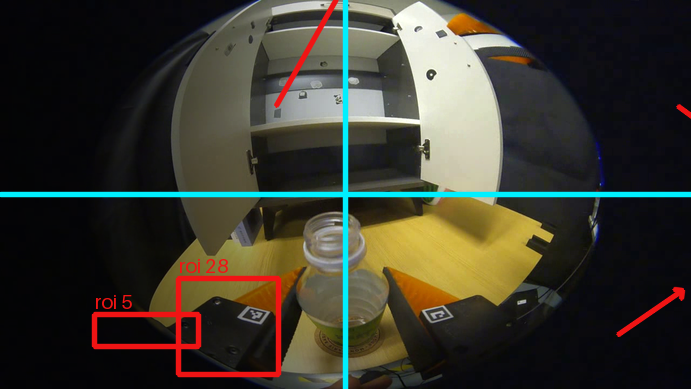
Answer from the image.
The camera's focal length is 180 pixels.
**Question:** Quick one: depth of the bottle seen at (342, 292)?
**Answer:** About 3.7 in.

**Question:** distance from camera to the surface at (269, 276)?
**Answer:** About 11.6 in.

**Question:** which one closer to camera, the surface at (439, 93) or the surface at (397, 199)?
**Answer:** The surface at (439, 93).

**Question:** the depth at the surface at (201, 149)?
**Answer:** About 5.9 in.

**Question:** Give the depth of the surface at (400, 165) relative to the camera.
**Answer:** About 22.1 in.

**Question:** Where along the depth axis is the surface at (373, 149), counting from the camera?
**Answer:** About 24.5 in.

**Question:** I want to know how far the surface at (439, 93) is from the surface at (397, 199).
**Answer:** About 17.2 in.

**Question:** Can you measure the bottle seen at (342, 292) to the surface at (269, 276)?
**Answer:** About 11.0 in.

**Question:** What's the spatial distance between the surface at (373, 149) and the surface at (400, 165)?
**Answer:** About 5.1 in.

